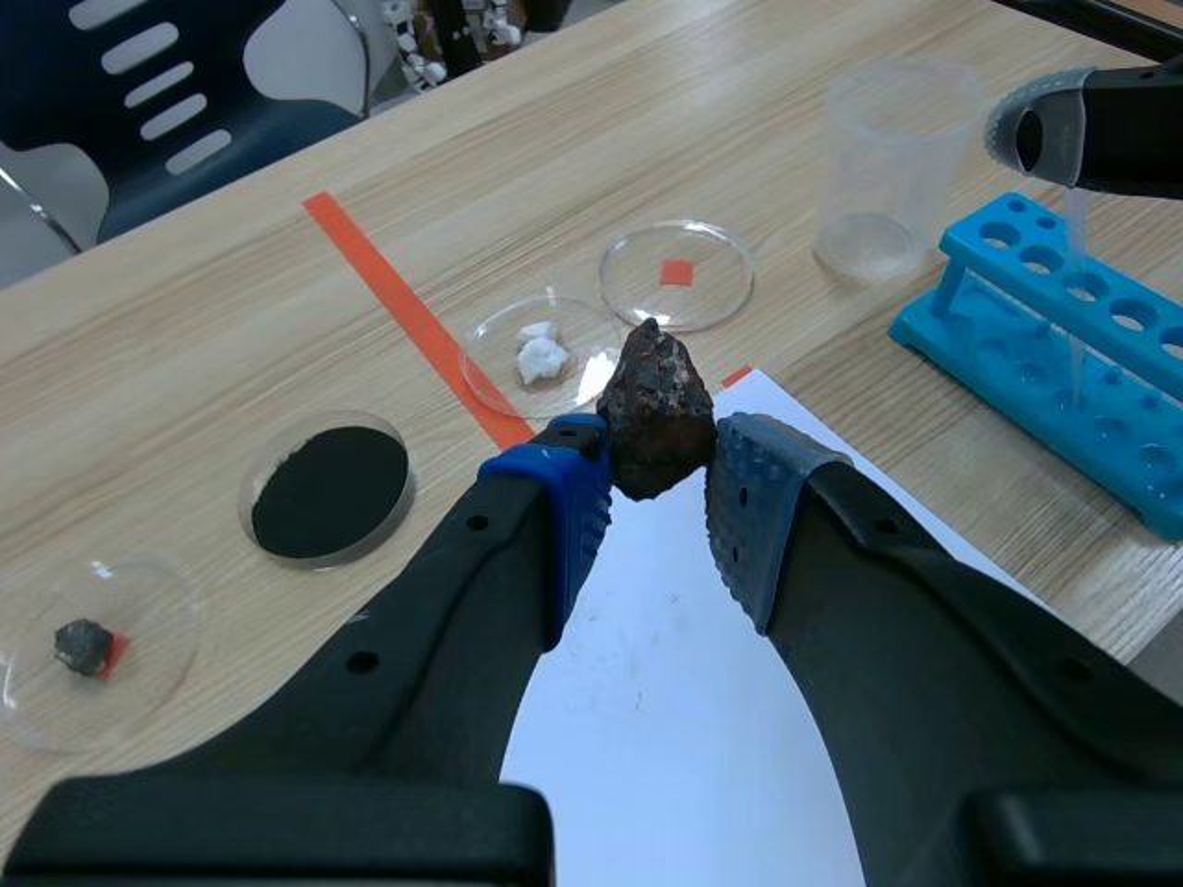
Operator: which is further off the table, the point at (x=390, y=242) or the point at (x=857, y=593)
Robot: the point at (x=857, y=593)
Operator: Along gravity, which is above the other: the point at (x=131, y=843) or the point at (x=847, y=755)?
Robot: the point at (x=131, y=843)
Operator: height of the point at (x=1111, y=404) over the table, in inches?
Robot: approximately 0.6in
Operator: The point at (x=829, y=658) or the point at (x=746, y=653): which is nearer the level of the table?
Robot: the point at (x=746, y=653)
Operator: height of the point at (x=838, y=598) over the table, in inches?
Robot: approximately 8.0in
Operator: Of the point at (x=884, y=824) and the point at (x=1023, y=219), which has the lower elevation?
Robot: the point at (x=1023, y=219)
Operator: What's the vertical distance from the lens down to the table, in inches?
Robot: approximately 12.0in
